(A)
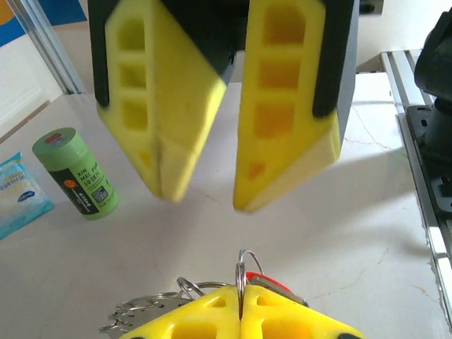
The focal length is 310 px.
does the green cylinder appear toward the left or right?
left

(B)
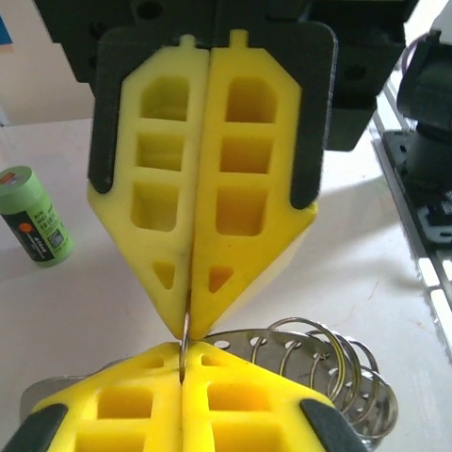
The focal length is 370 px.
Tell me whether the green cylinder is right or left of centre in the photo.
left

